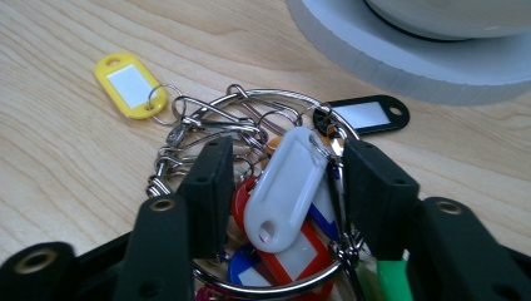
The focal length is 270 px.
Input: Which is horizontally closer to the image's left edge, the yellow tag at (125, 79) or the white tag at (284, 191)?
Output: the yellow tag
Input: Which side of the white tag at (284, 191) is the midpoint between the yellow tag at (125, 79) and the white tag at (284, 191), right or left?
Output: left
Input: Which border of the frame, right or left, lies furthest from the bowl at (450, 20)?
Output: left
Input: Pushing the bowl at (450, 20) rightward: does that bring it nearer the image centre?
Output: no
